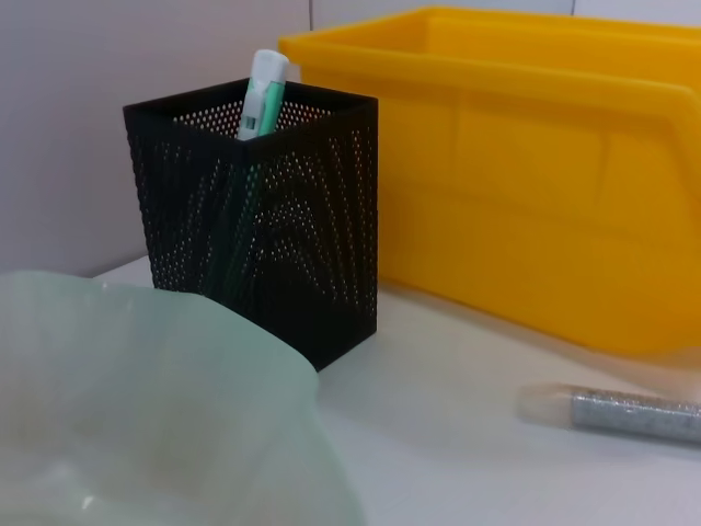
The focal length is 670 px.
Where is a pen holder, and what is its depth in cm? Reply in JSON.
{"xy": [261, 224], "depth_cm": 23.7}
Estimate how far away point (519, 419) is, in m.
0.260
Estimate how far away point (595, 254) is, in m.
0.273
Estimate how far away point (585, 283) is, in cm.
28.2
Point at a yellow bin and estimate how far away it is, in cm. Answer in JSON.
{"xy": [541, 136], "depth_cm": 26.3}
